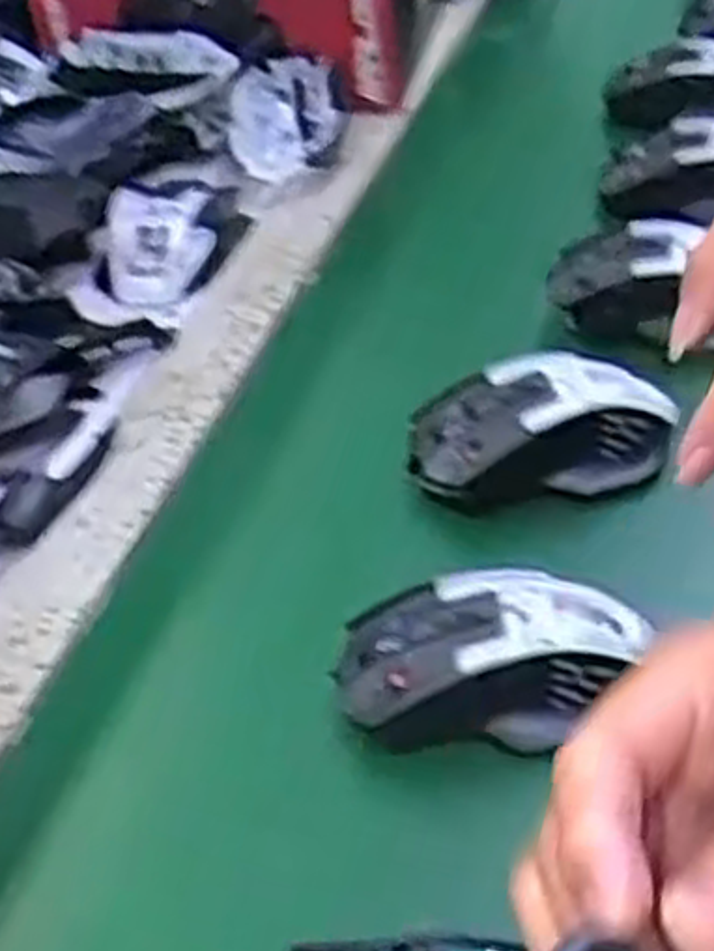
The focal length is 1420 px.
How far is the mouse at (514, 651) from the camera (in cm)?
52.1
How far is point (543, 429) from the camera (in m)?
0.600
